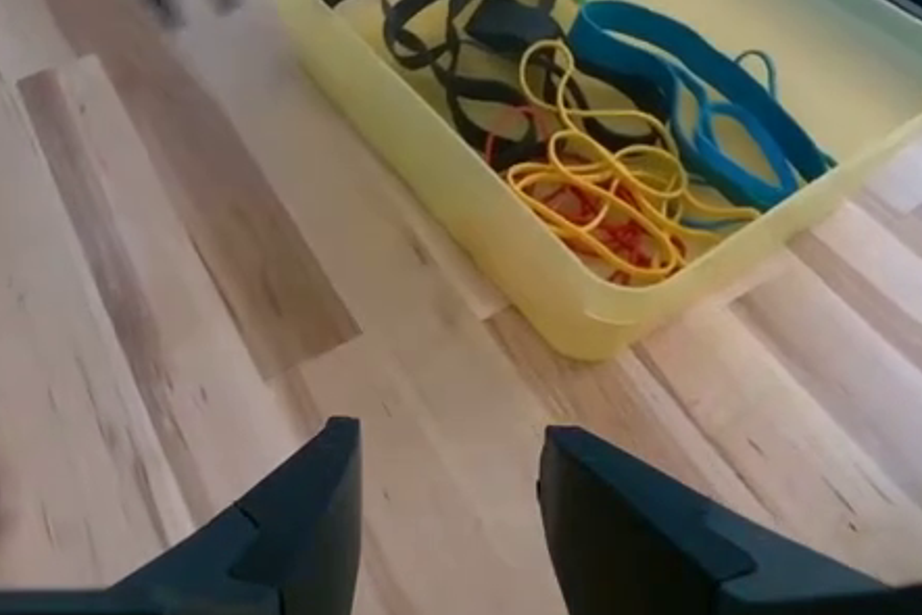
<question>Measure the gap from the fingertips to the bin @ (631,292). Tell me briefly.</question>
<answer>From the fingertips, the distance to the bin @ (631,292) comes to 0.117 m.</answer>
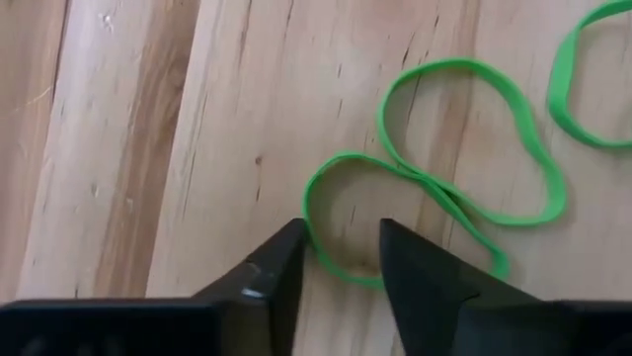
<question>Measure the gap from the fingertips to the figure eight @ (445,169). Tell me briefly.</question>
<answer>From the fingertips, the distance to the figure eight @ (445,169) comes to 0.039 m.</answer>
